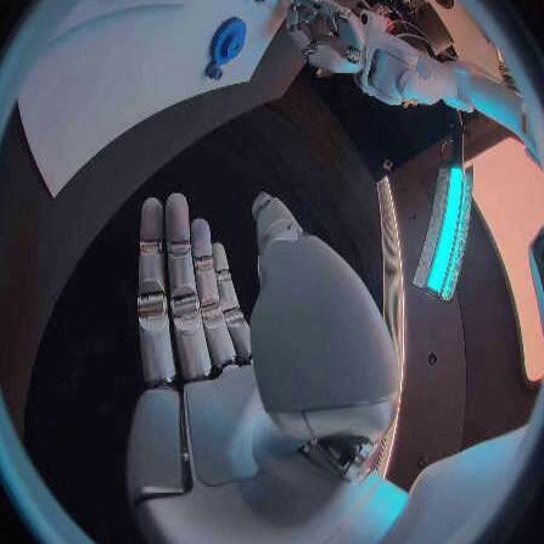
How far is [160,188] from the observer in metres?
0.245

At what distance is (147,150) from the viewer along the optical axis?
0.582 ft

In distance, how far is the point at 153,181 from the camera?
23.8 cm

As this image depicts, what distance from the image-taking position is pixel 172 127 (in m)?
0.193

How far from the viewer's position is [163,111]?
0.151 meters

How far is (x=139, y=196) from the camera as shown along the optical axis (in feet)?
0.715
